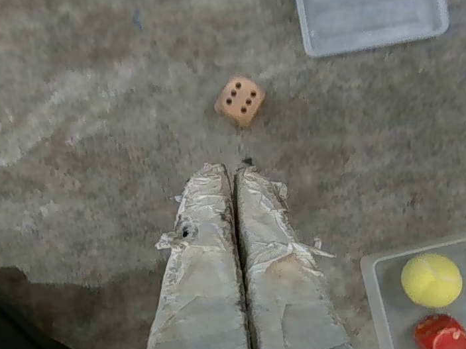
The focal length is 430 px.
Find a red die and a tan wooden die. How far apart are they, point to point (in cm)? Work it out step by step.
Red die: pixel (444, 341), depth ≈ 50.0 cm
Tan wooden die: pixel (240, 97), depth ≈ 51.4 cm
Offset in the image plane ≈ 37.7 cm
Depth offset = 51.4 - 50.0 = 1.4 cm
Straight-line distance = √(offset in the image plane² + depth offset²) = √(37.7² + 1.4²) = 37.7 cm
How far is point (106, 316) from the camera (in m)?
0.579
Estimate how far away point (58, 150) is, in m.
0.579
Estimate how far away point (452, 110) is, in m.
0.545
